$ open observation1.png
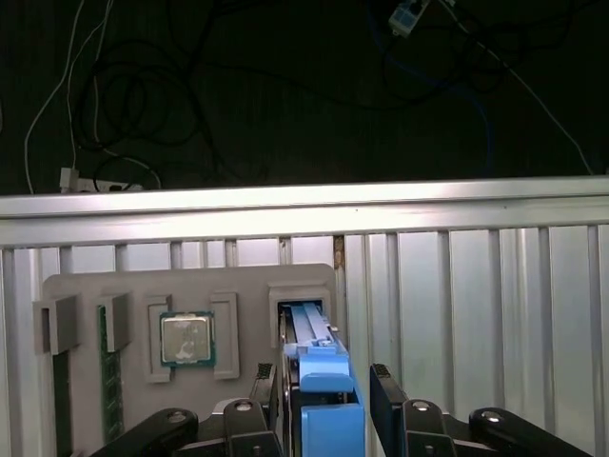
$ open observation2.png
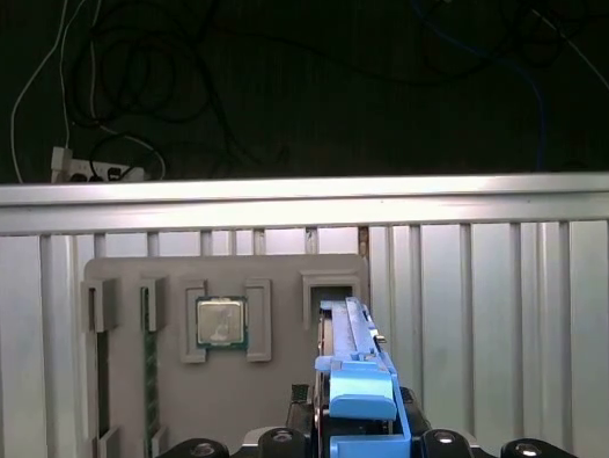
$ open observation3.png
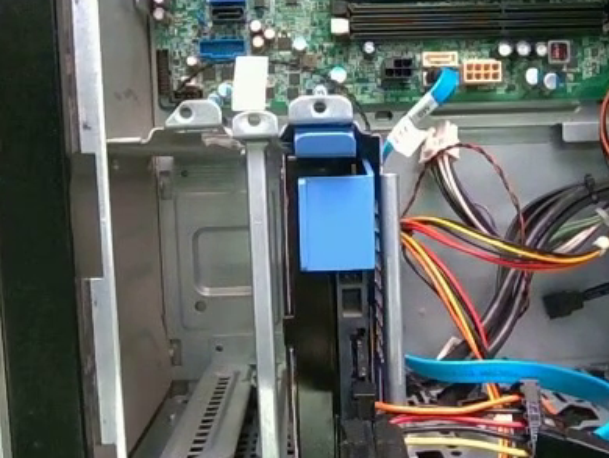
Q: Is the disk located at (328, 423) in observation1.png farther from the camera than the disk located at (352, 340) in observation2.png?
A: Nope
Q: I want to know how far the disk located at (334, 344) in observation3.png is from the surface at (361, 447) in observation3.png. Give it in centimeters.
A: Approximately 3.5 centimeters
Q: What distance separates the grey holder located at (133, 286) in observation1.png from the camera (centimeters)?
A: Approximately 26.3 centimeters
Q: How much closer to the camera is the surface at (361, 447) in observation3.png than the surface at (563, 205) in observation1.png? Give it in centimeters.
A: 13.8 centimeters
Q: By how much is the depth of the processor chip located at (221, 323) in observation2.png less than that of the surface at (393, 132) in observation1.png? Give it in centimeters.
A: 78.9 centimeters
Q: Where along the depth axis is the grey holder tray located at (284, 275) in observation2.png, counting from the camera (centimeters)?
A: Approximately 34.2 centimeters
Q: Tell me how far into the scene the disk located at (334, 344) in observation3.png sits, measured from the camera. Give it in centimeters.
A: Approximately 17.9 centimeters
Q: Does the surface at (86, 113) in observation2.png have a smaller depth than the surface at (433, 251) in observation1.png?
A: Nope
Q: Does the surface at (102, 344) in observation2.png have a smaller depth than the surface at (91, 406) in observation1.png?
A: Nope
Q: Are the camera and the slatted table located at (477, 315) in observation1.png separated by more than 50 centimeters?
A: Nope
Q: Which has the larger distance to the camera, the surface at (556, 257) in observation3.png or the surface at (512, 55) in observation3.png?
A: The surface at (512, 55) in observation3.png
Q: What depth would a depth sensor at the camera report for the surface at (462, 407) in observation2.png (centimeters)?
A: Approximately 35.3 centimeters
